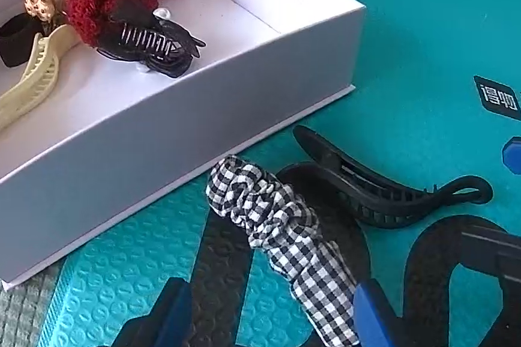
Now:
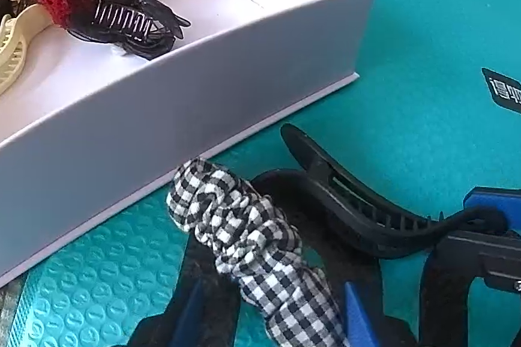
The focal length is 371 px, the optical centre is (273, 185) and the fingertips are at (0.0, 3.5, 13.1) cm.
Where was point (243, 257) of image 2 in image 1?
[271, 232]
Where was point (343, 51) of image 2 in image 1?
[339, 66]
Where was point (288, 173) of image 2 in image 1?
[305, 165]
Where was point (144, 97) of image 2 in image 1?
[168, 109]
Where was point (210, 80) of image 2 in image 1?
[223, 95]
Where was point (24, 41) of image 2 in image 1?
[57, 58]
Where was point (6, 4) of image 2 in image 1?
[38, 23]
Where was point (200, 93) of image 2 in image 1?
[215, 105]
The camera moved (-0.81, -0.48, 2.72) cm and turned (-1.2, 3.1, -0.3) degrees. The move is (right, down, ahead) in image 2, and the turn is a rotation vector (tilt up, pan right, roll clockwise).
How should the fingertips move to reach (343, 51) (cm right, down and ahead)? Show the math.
In image 1: (339, 66)
Lens distortion: small
Without the rotation = (339, 66) rotated by (1.2, -3.1, 0.3) degrees = (319, 59)
Disparity in x = 319 - 343 = -24 px
Pixels from centre = 319 - 273 = 46 px
Depth = (focal length · move right - pixels from centre · move ahead) / disparity = (371 · (-0.81) - 46 · 2.72) / (-24) = (-300.51 - 125.12) / (-24) = -425.63 / (-24) = 17.7 cm
Right of the camera ≈ 3.6 cm
Down from the camera ≈ -6.8 cm
From the fingertips = (right, down, depth) - fingertips = (3.6, -6.8, 17.7) - (0.0, 3.5, 13.1) = (3.6, -10.3, 4.6) cm
Would closing now pinch that exact spot? no
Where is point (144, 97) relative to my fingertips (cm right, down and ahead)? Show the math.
In image 1: (168, 109)
Lens distortion: small
Without the rotation = (168, 109) rotated by (1.2, -3.1, 0.3) degrees = (146, 99)
Disparity in x = 146 - 144 = 2 px, too small to triangulate
Depth by eye ≈ 11.2 cm
Right of the camera ≈ -4.1 cm
Down from the camera ≈ -2.8 cm
From the fingertips = (right, down, depth) - fingertips = (-4.1, -2.8, 11.2) - (0.0, 3.5, 13.1) = (-4.1, -6.3, -1.9) cm
Would closing now pinch that exact spot? no
